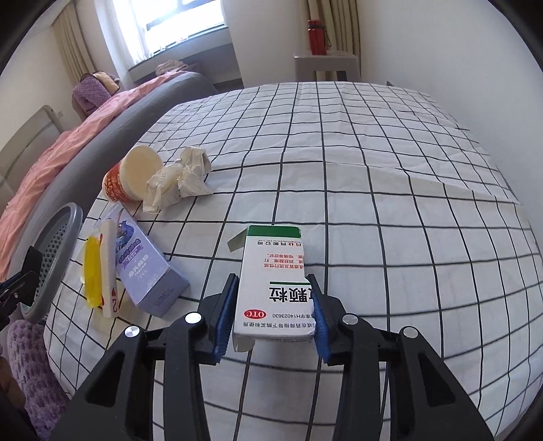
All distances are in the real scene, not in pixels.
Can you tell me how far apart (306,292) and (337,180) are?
0.138 m

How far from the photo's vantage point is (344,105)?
1.037ft

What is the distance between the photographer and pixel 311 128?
0.895ft

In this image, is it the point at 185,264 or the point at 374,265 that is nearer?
the point at 374,265

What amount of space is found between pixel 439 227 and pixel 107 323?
336 mm

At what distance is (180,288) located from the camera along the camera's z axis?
15.1 cm

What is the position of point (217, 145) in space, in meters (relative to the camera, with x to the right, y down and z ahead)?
(-0.080, -0.121, 0.286)

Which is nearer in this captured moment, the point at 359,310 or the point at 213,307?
the point at 213,307

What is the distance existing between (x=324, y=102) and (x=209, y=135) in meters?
0.222

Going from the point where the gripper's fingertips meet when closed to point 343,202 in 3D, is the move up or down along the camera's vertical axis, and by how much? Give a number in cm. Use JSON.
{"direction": "up", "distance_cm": 5.9}

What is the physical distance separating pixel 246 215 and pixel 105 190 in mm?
209

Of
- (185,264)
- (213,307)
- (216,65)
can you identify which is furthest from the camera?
(216,65)

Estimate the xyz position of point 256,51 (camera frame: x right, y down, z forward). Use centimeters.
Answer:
(-13.5, -153.0, 133.5)

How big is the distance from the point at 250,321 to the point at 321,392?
2.98 inches

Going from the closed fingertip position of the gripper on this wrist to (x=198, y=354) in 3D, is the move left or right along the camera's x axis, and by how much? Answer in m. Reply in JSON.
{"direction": "left", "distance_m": 0.028}

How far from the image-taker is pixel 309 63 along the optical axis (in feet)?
2.161

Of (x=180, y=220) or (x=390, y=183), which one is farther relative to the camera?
(x=180, y=220)

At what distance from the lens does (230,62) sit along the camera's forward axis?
171.3 cm

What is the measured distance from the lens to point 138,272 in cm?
13.8

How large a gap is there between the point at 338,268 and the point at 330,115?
0.852ft

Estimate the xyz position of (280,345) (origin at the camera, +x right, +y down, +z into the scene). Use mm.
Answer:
(6, 78, 122)

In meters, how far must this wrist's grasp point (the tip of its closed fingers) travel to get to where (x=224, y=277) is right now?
0.050

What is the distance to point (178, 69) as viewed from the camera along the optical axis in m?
1.480

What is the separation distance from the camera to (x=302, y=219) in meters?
0.181

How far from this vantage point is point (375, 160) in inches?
8.25

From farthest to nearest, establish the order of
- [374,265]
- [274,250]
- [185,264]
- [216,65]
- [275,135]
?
[216,65] → [275,135] → [185,264] → [374,265] → [274,250]

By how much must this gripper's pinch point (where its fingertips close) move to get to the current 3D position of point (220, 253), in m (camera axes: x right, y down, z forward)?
(-0.045, -0.014, 0.045)
